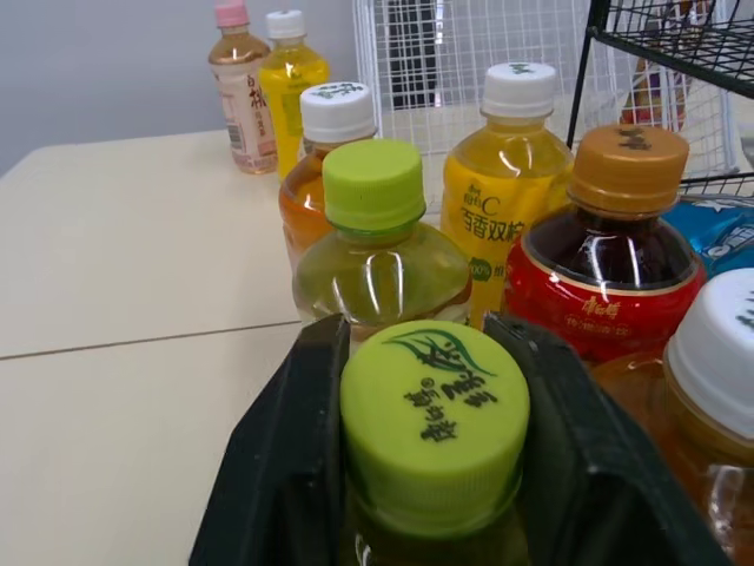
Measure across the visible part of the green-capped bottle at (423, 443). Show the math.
True size ≈ 2.5 cm
Opposite edges: (348, 443), (522, 443)
Size in pixels = 522 - 348 = 174 px
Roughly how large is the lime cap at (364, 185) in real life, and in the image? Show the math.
True size ≈ 2.7 cm
Opposite edges: (325, 188), (422, 182)
Size in pixels = sqrt((422 - 325)^2 + (188 - 182)^2) = 97 px
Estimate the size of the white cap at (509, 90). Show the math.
True size ≈ 2.8 cm
Opposite edges: (484, 90), (554, 90)
Size in pixels = 554 - 484 = 70 px
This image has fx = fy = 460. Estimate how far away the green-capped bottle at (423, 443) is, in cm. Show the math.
Distance from the camera = focal length * true size / size in pixels = 460 * 2.5 / 174 = 6.6 cm
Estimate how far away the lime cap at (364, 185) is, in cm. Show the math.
Distance from the camera = focal length * true size / size in pixels = 460 * 2.7 / 97 = 12.8 cm
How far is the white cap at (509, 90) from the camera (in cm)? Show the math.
Distance from the camera = focal length * true size / size in pixels = 460 * 2.8 / 70 = 18.4 cm
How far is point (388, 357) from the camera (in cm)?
7.9
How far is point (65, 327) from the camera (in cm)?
32.2
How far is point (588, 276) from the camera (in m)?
0.136
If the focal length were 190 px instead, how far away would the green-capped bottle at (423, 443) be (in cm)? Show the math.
Distance from the camera = focal length * true size / size in pixels = 190 * 2.5 / 174 = 2.7 cm
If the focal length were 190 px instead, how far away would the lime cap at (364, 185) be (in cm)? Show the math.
Distance from the camera = focal length * true size / size in pixels = 190 * 2.7 / 97 = 5.3 cm
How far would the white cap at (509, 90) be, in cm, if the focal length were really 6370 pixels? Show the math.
Distance from the camera = focal length * true size / size in pixels = 6370 * 2.8 / 70 = 254.8 cm
